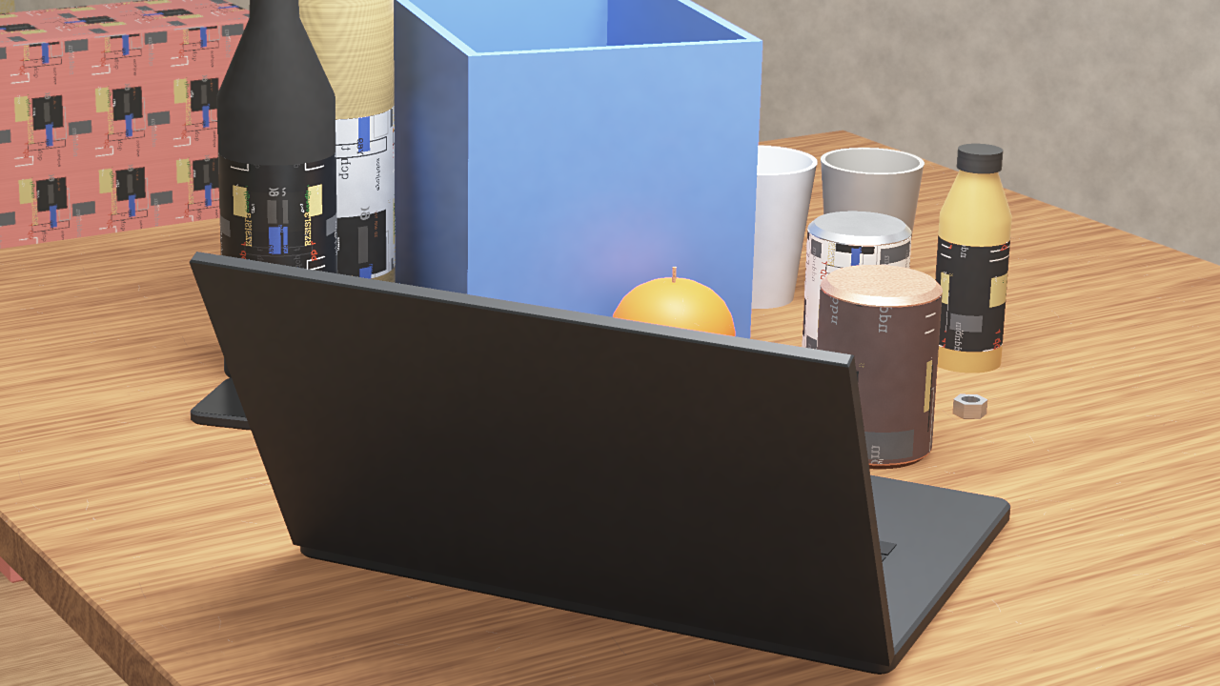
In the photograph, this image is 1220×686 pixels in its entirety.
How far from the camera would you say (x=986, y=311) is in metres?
1.733

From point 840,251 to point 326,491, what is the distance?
40.5 cm

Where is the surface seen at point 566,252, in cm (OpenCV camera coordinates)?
(-2.8, -5.9, 169.7)

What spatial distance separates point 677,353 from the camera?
1193 millimetres

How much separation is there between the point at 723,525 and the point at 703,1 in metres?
4.055

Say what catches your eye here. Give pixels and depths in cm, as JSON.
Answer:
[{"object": "nut", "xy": [969, 406], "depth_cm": 165.8}, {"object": "bottle", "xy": [973, 263], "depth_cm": 172.1}]

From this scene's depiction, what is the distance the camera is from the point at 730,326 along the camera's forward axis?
166.9 centimetres

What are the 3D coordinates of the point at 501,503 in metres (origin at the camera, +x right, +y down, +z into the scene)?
(-0.056, 0.082, 1.327)

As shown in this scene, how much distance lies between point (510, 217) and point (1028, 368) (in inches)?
14.65

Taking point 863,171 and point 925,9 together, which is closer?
point 863,171

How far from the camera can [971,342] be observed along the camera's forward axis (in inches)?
68.45

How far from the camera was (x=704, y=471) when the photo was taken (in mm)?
1245

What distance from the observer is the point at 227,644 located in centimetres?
132.3

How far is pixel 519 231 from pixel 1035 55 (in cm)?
341.4

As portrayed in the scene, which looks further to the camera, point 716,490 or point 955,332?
point 955,332

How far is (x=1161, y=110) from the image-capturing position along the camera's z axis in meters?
4.861

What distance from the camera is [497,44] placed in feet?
6.384

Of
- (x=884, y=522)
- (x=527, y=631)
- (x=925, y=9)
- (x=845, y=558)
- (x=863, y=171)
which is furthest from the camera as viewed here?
(x=925, y=9)
